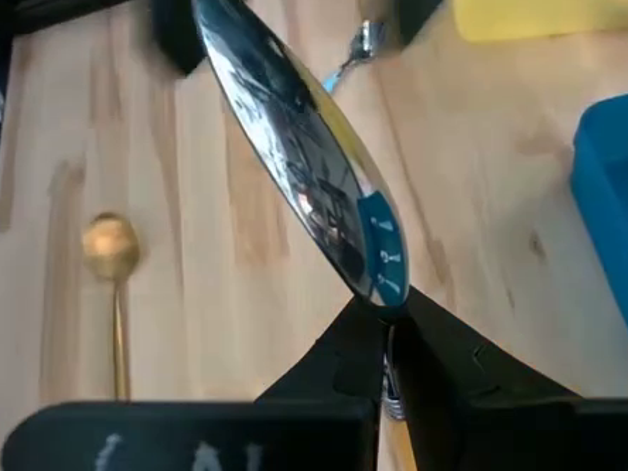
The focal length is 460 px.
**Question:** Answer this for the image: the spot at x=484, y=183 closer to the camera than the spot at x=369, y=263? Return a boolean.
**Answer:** False

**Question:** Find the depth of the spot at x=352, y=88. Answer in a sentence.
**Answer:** The spot at x=352, y=88 has a depth from the camera of 388 mm.

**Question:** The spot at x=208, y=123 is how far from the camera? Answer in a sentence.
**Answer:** The range from the camera to the spot at x=208, y=123 is 417 mm.

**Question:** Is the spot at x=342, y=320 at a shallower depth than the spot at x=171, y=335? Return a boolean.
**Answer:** True

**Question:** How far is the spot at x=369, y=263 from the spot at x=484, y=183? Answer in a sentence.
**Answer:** As the crow flies, the spot at x=369, y=263 to the spot at x=484, y=183 is 270 mm.

